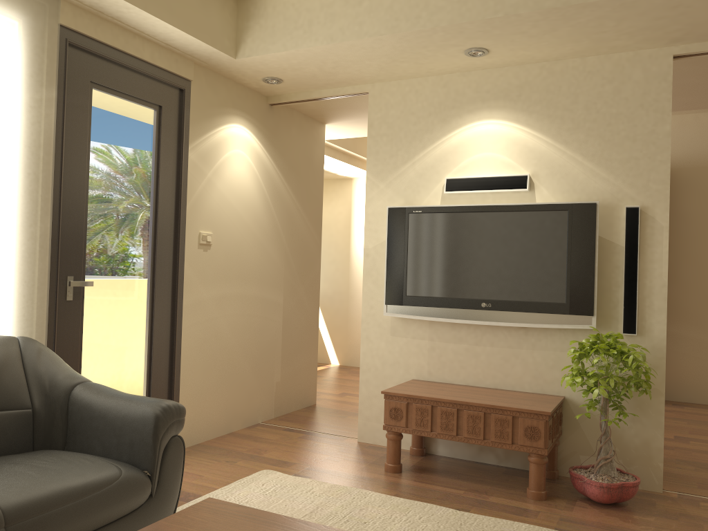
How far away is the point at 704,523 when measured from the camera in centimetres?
311

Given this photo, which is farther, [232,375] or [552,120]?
[232,375]

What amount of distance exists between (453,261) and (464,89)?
1171 mm

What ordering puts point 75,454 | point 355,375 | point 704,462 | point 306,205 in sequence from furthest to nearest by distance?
1. point 355,375
2. point 306,205
3. point 704,462
4. point 75,454

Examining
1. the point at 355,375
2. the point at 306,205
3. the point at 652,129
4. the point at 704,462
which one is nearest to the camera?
the point at 652,129

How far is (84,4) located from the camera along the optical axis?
129 inches

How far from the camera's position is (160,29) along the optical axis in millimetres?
3584

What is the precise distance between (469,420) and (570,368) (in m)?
0.77

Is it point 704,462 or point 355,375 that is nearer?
point 704,462

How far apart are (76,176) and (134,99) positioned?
2.19ft

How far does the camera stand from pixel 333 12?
3.72 m

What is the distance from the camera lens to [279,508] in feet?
10.2

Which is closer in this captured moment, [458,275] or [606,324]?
[606,324]

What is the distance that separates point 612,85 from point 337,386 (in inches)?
163

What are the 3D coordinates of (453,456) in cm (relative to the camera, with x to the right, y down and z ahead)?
(67, 128, 411)

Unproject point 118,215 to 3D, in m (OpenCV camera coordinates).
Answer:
(-1.40, -0.30, 3.66)

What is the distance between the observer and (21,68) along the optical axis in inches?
118

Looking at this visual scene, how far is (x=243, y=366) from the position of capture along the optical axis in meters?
4.68

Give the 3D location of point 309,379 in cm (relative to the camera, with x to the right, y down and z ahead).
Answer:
(-40, 103, 557)

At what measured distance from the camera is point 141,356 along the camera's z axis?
384 cm

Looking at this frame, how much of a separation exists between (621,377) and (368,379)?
1703 millimetres

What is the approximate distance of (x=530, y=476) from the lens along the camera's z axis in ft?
11.1

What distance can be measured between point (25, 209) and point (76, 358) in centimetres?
86
